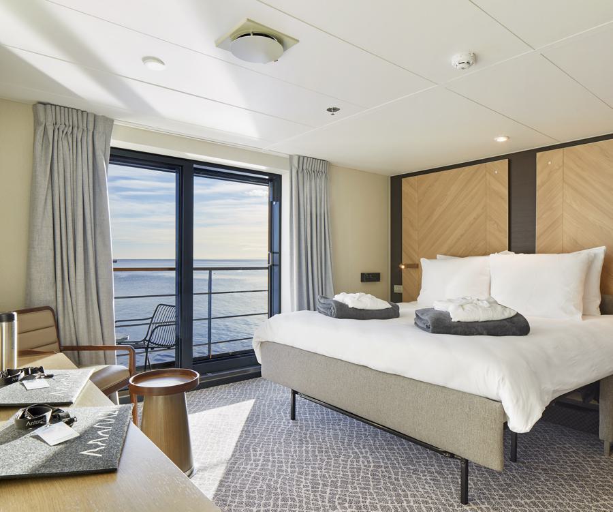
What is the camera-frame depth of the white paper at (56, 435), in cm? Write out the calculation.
Edge pixels: (34, 432), (79, 435)
Actual span across the line of sight ≈ 10.6 cm
Span in the image = √((79 − 34)² + (435 − 432)²) = 45 px
Focal length ≈ 420 px
Depth = focal length × actual span / span in the image = 420 × 10.6 / 45 = 98.9 cm
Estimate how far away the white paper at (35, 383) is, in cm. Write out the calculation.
Edge pixels: (23, 385), (47, 382)
Actual span across the line of sight ≈ 8.3 cm
Span in the image = √((47 − 23)² + (385 − 382)²) = 24 px
Depth = focal length × actual span / span in the image = 420 × 8.3 / 24 = 145.3 cm
